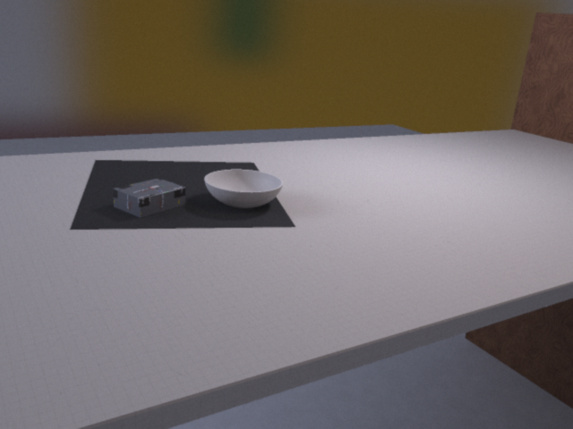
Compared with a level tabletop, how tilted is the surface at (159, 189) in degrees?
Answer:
2
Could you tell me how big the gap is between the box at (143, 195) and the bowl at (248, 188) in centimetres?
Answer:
4
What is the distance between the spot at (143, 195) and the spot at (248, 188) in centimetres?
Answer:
22
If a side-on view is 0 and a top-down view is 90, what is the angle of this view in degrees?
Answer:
20
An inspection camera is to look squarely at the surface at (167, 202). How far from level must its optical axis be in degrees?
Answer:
0
